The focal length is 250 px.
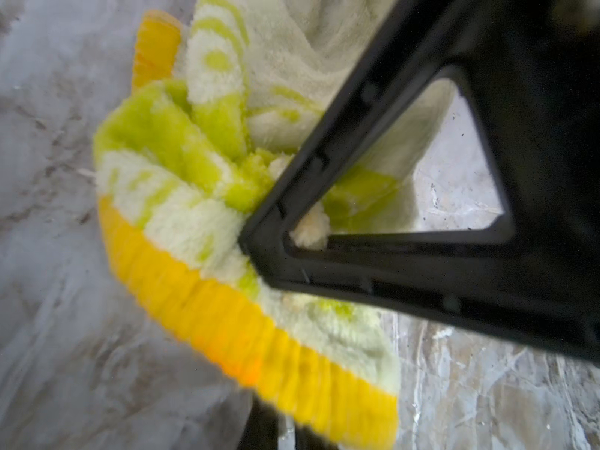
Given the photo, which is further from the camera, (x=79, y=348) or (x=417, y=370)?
(x=417, y=370)

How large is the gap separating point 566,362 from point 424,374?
10.9cm

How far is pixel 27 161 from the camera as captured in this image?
77mm

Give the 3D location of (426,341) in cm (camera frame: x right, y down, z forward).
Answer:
(6.1, 5.3, 12.4)

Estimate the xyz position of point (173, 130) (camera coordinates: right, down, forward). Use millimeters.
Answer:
(-34, -24, 66)

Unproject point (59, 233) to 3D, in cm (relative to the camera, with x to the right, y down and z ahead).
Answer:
(-7.9, 0.3, 7.7)

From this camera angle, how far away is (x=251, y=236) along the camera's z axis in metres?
0.063

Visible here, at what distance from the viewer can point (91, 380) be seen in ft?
0.242

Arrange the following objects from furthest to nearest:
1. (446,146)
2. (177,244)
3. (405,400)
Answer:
(446,146)
(405,400)
(177,244)

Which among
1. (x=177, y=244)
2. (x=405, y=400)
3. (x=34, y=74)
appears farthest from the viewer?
(x=405, y=400)

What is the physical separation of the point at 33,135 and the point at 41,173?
1.3 cm

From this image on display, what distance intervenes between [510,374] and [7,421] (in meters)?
0.214

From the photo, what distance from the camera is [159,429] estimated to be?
0.257 ft

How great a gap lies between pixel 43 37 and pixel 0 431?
119mm

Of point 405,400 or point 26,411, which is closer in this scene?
point 26,411

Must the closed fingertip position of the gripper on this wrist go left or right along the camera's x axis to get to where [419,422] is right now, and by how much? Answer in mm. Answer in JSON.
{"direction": "right", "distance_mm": 61}

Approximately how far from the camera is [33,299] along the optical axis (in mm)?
72

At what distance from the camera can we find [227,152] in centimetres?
7.1

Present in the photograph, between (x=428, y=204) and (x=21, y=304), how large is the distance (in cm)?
17.0

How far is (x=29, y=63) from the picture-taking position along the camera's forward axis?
0.082m

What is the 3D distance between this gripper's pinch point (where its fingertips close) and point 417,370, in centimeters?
6.7

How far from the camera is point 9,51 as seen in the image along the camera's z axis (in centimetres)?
8.0

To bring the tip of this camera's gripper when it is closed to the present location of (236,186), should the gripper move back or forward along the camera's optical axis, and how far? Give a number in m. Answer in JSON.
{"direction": "back", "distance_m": 0.028}

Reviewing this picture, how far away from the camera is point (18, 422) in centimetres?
6.6

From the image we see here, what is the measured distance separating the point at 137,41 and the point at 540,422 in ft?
0.847

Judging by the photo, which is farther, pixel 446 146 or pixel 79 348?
pixel 446 146

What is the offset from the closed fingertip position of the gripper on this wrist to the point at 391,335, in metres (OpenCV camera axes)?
(0.048, -0.006, 0.024)
